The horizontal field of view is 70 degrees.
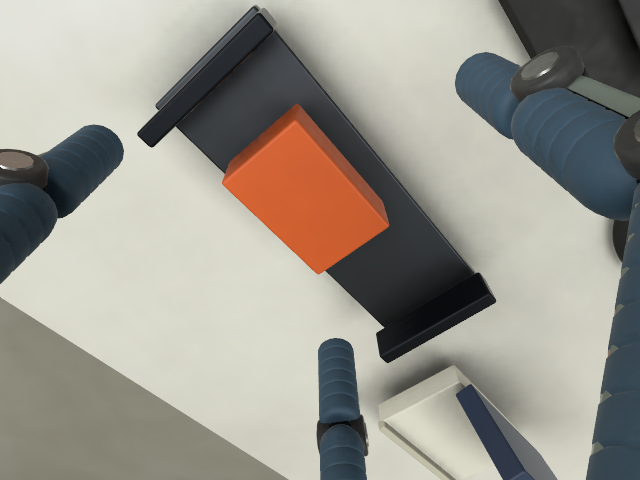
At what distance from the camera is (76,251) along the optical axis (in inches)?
15.14

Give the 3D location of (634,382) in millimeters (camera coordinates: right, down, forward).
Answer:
(33, 15, 48)

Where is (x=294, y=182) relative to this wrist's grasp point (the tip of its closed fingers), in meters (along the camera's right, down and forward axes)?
(-0.010, -0.023, 0.103)

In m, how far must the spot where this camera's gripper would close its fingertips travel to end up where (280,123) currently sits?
0.118

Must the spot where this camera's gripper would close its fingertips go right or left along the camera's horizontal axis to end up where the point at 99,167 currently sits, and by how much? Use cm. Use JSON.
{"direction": "left", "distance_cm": 6.0}

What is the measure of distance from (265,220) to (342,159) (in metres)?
0.062

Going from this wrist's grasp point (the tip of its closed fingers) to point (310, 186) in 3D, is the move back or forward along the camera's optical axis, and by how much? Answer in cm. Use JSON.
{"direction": "forward", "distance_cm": 10.4}

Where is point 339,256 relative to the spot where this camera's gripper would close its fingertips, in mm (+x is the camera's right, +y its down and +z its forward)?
(18, 22, 131)

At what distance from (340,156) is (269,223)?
0.061 m

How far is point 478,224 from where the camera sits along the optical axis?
1.233 ft

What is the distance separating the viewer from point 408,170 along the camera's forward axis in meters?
0.349

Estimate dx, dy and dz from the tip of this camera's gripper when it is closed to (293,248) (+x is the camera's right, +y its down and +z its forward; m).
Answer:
(-0.012, 0.017, 0.127)

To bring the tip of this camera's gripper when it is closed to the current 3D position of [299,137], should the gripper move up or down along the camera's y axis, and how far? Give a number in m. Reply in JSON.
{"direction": "up", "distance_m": 0.046}

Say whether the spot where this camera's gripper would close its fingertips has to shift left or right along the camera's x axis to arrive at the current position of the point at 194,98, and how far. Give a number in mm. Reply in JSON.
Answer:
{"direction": "left", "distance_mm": 64}

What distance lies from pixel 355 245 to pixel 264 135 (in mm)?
89

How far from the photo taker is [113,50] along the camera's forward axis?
11.84 inches

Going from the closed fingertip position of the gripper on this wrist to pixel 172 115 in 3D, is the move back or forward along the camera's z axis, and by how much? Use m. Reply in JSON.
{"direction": "forward", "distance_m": 0.091}

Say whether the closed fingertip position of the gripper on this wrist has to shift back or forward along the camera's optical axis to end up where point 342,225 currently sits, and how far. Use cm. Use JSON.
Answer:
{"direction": "forward", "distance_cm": 11.9}

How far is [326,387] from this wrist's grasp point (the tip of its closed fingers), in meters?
0.071

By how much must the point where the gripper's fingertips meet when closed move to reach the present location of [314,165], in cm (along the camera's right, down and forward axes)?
(0.2, -3.2, 9.7)
